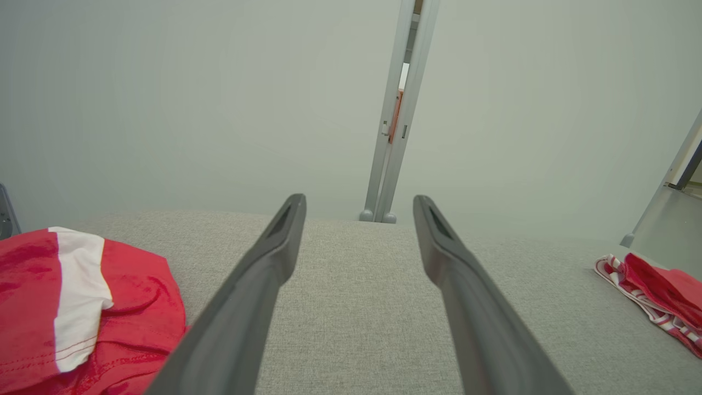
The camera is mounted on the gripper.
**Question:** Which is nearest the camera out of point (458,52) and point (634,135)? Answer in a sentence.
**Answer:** Point (458,52) is the nearer one.

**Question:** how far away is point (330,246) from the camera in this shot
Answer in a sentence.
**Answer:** The camera is 0.384 m from point (330,246).

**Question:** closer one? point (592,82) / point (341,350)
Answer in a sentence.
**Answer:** The nearer one is point (341,350).

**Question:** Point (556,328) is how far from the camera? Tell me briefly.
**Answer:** Roughly 0.295 m.

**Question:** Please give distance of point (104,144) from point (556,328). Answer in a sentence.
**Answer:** It's about 0.966 m.

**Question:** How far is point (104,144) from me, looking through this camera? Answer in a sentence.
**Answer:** The camera is 0.652 m from point (104,144).

